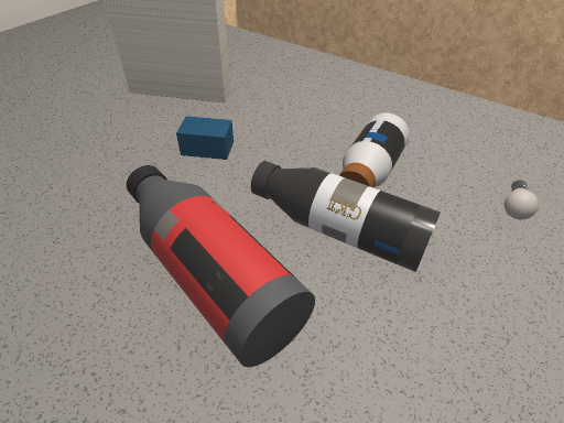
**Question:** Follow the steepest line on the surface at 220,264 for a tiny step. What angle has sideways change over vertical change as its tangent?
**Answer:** 71°.

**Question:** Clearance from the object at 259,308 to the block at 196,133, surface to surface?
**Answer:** 6.3 centimeters.

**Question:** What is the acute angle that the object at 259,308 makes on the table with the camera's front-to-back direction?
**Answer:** 41°.

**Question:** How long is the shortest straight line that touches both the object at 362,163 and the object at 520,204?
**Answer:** 9.6 centimeters.

